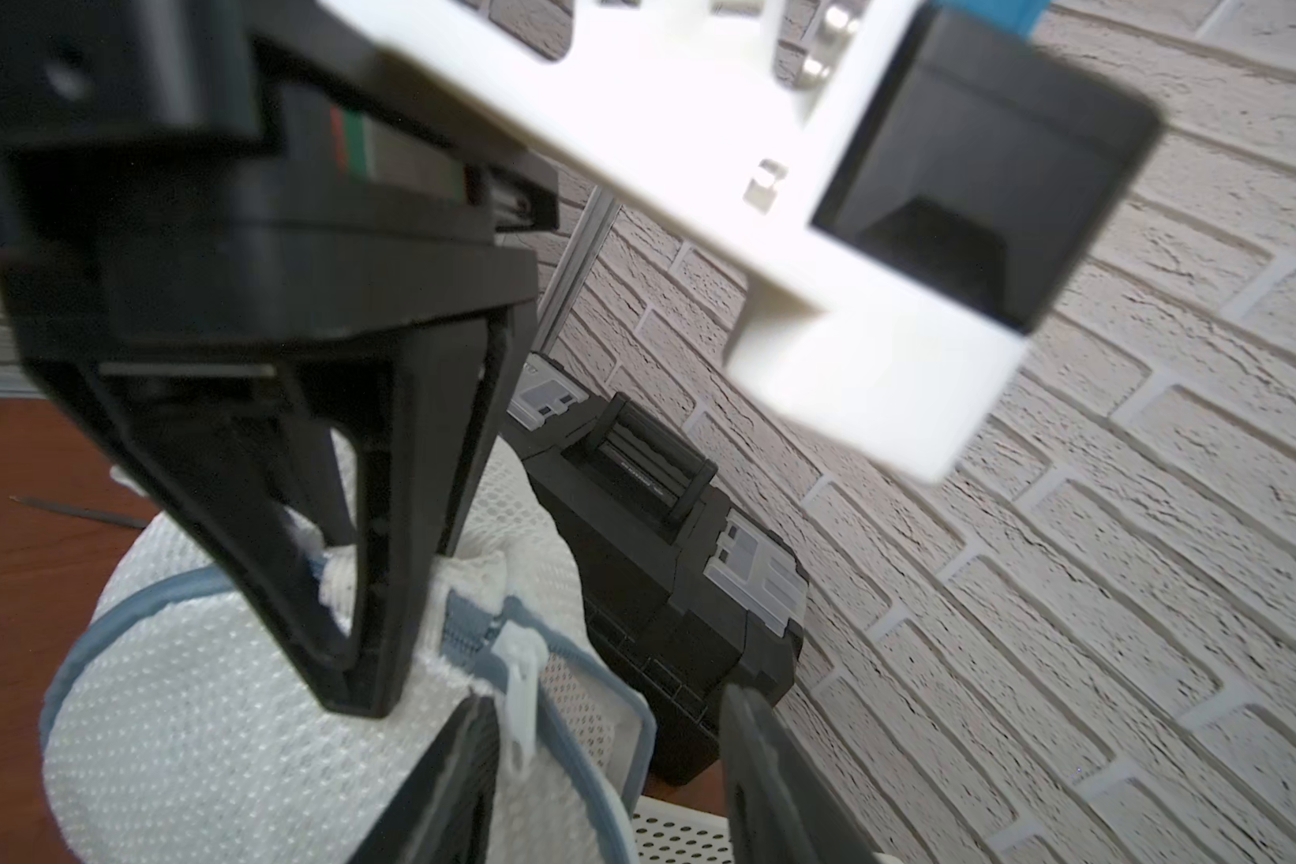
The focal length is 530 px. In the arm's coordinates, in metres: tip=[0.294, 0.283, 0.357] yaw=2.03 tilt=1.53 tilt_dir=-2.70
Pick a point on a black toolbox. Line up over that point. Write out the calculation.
Black toolbox: at (694, 584)
Spot straight below the gripper: (616, 725)
Error right in the picture ~ 0.170 m
Error up in the picture ~ 0.270 m
Picture right, in the arm's axes = (cos(yaw), sin(yaw)) = (cos(2.03), sin(2.03)) = (-0.443, 0.896)
Picture up, in the arm's axes = (-sin(yaw), cos(yaw)) = (-0.896, -0.443)
Move = error right * picture right + error up * picture up = 0.170 * (-0.443, 0.896) + 0.270 * (-0.896, -0.443) = (-0.317, 0.033) m
New position = tip + move = (0.294, 0.283) + (-0.317, 0.033) = (-0.023, 0.316) m
Length of the move = sqrt((-0.317)**2 + 0.033**2) = 0.319 m
Lined up to begin with (within 0.02 m)? 0.319 >= 0.02, so no
